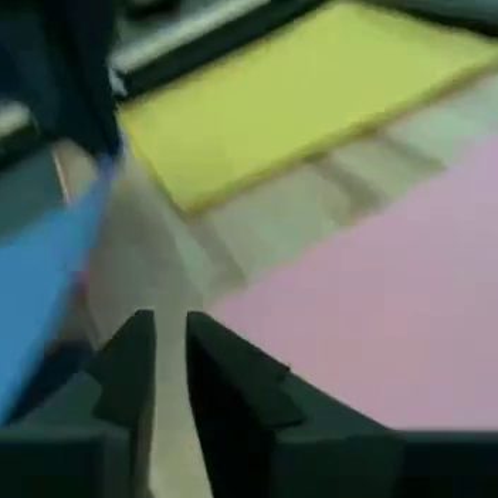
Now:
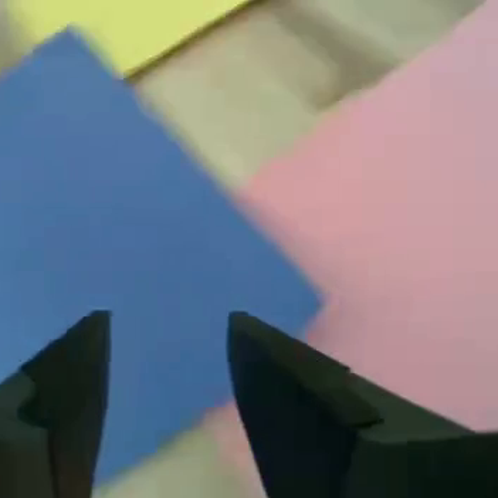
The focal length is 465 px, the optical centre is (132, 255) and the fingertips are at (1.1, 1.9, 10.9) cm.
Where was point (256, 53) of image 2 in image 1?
[301, 190]
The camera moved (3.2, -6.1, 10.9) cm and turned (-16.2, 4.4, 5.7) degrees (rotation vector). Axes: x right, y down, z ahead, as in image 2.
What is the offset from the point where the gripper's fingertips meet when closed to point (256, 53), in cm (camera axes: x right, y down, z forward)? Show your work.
Match in image 1: (301, 190)
Lens distortion: small, but the parallax is too slight for a reliable depth
Estimated depth ~ 23.3 cm
Right of the camera = (x - centre x) * depth / focal length = (256 - 132) * 23.3 / 465 = 6.2 cm
Down from the camera = (y - centre y) * depth / focal length = (53 - 255) * 23.3 / 465 = -10.1 cm
From the fingertips = (right, down, depth) - fingertips = (6.2, -10.1, 23.3) - (1.1, 1.9, 10.9) = (5.1, -12.0, 12.4) cm
If I closed now, would that point be between the fingertips? no
